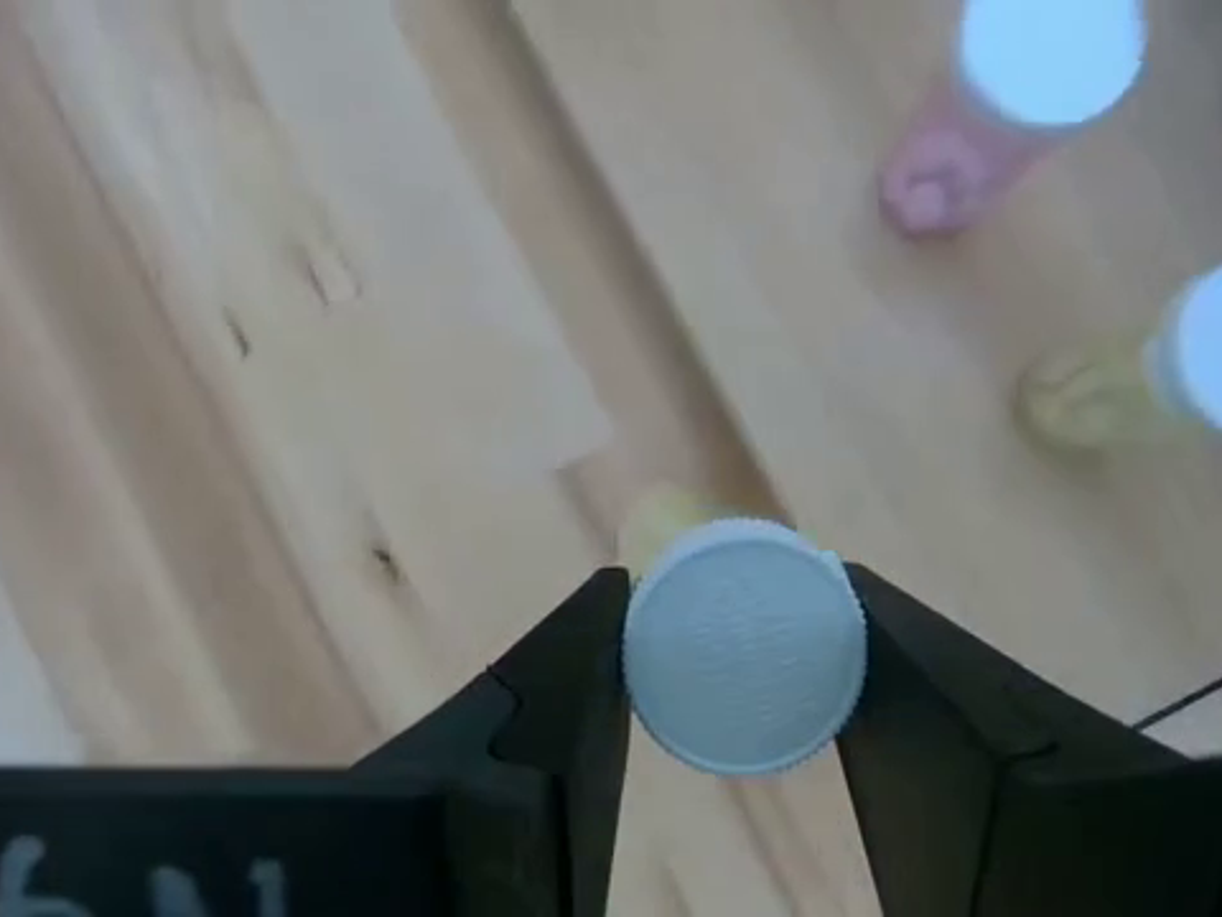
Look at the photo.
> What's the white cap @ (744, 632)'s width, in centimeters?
Maybe 2.5 centimeters.
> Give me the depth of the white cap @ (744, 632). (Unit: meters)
Close to 0.086 meters.
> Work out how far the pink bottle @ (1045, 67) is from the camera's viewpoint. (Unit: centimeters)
It's roughly 11.9 centimeters from the lens.
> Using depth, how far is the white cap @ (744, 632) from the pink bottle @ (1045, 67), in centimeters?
I'd say 9.5 centimeters.
